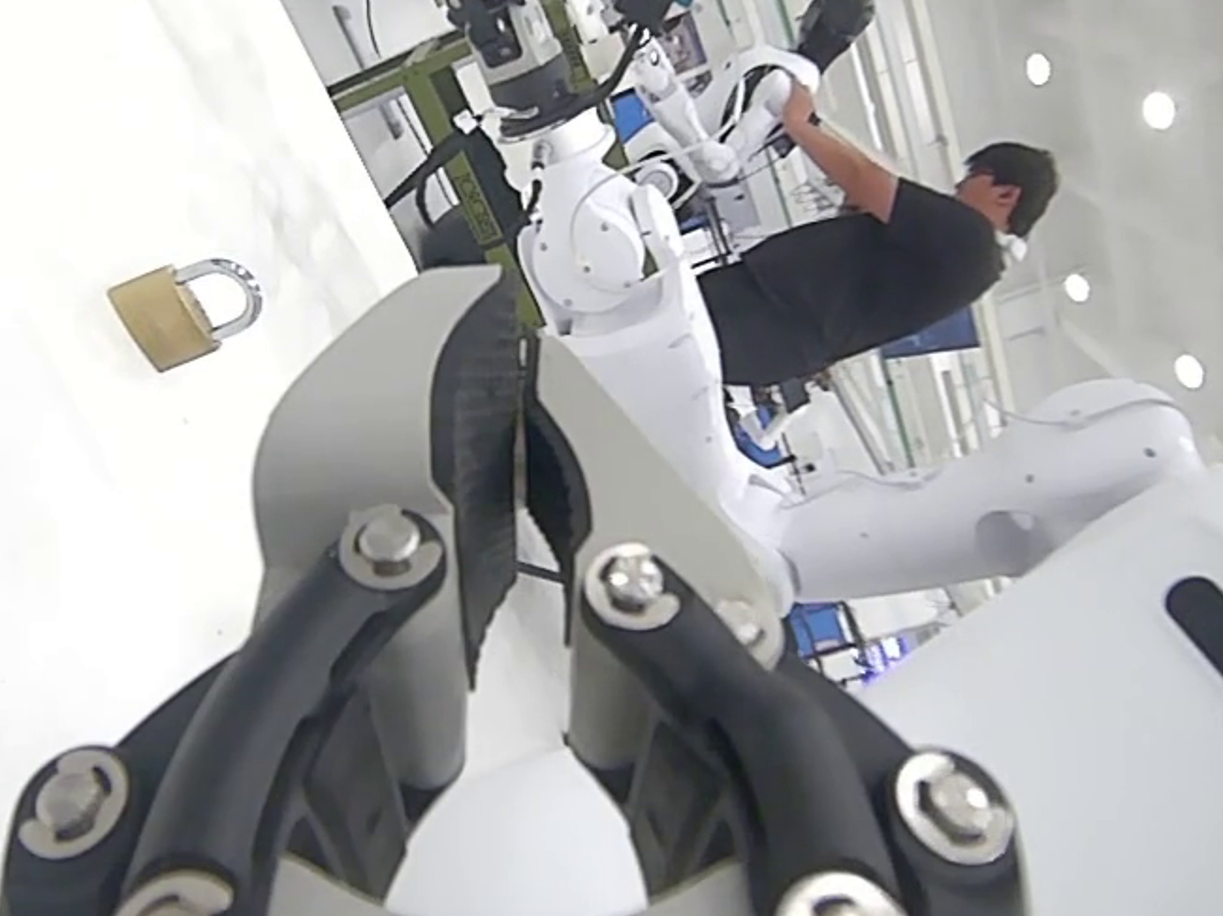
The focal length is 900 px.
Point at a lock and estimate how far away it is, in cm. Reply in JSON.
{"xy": [160, 307], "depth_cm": 40.3}
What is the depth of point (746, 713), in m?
0.076
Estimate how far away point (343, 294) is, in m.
0.666
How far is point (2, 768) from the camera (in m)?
0.265
